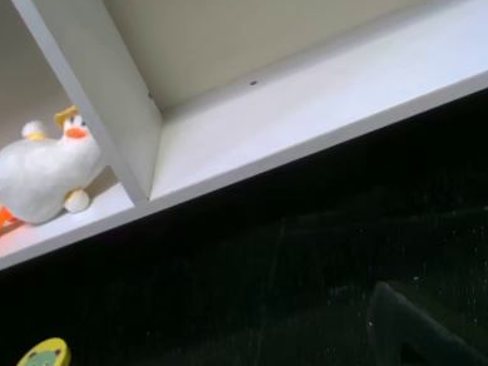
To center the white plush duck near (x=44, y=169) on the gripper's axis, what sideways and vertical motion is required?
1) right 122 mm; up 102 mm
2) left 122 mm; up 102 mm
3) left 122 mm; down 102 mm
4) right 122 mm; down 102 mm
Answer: 3)
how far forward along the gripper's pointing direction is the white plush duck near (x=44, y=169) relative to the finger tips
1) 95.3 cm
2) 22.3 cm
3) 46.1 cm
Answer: 2)
